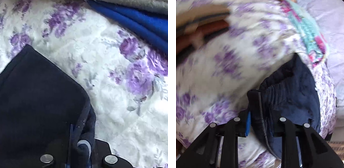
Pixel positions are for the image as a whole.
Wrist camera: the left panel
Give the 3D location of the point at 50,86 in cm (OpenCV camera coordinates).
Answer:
(-3.0, 0.2, 14.4)

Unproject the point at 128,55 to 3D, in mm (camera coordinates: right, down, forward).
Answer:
(34, -22, 117)

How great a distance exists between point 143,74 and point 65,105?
0.066 metres

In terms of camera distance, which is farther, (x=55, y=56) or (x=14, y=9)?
(x=14, y=9)

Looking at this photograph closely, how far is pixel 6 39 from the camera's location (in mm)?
214

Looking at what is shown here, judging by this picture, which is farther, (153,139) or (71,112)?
(71,112)

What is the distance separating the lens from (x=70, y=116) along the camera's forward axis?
0.417 ft

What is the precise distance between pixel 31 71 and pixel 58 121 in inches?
2.51

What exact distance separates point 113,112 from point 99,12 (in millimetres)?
88

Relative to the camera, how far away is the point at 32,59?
0.540 feet

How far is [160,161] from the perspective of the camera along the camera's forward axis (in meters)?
0.092

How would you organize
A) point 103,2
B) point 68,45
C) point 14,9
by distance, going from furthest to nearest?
point 14,9
point 68,45
point 103,2

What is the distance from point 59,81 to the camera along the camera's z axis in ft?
0.461

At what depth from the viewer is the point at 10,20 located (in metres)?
0.217

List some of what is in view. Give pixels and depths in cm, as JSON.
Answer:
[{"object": "white bedspread", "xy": [143, 107], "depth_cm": 10.6}]

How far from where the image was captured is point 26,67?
16.7 centimetres

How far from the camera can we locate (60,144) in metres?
0.089

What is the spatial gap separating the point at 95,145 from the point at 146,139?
37 mm
